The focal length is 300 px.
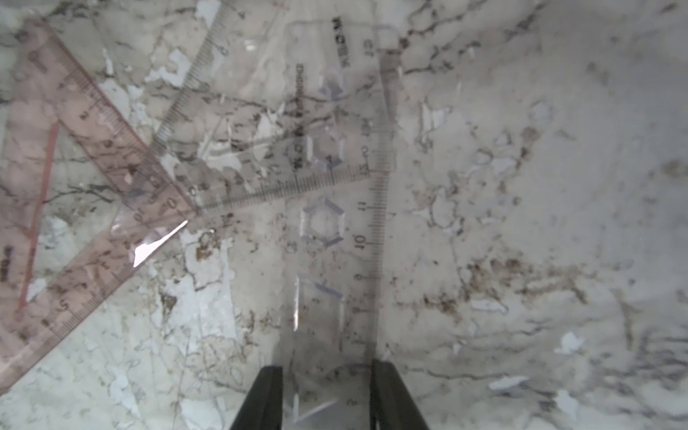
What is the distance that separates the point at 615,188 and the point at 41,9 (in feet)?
0.56

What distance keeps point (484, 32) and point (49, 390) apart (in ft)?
0.57

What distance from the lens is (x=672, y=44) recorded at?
87 millimetres

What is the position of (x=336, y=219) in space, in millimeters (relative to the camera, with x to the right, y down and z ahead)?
(-3, 1, 90)

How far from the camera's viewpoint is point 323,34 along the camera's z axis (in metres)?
0.08

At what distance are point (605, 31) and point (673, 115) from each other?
29 mm

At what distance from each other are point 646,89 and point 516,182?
4.0 centimetres

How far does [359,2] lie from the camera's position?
0.08 metres

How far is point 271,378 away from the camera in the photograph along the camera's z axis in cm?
8.2

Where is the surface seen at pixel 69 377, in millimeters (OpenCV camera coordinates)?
(-94, 52, 95)

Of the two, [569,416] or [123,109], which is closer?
[123,109]

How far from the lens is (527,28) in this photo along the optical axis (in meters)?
0.09

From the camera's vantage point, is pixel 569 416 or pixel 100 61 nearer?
pixel 100 61

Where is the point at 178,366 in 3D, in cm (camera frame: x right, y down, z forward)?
(-5.5, 4.7, 9.6)

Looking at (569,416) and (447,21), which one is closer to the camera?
(447,21)

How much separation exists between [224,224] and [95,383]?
7.0 cm

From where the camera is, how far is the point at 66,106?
81mm

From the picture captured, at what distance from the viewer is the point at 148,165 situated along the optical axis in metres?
0.09

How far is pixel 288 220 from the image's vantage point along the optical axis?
9.0 cm

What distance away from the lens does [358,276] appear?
0.306ft

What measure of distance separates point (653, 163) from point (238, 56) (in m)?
0.12
